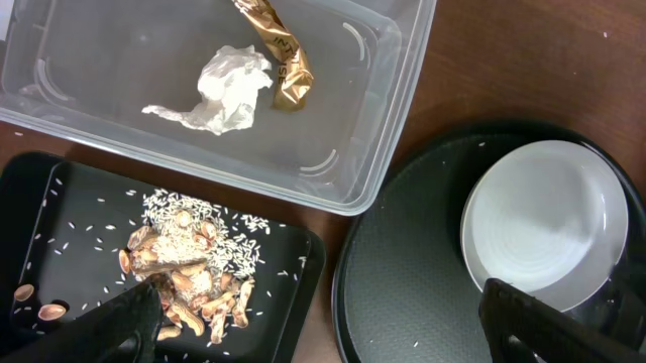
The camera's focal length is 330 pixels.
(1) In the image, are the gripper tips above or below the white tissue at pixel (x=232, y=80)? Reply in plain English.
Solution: The gripper tips appear below the white tissue at pixel (x=232, y=80) in the image.
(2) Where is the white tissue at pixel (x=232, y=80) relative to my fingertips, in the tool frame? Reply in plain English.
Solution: Go 7.3 centimeters left, 3.1 centimeters up and 20.0 centimeters forward.
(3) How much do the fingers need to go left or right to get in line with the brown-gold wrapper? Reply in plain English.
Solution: Probably 2.5 centimeters left.
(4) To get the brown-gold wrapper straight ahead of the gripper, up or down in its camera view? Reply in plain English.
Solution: Move the hand up.
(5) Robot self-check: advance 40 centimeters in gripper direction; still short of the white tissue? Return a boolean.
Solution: False
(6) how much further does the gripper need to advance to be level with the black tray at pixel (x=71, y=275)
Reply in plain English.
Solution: Estimated 16.5 centimeters.
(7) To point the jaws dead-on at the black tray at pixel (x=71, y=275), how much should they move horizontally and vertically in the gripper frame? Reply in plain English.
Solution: The alignment correction needed for the black tray at pixel (x=71, y=275) in gripper coordinates is 23.9 centimeters left and 14.3 centimeters down.
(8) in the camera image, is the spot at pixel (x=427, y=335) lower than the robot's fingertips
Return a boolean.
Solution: True.
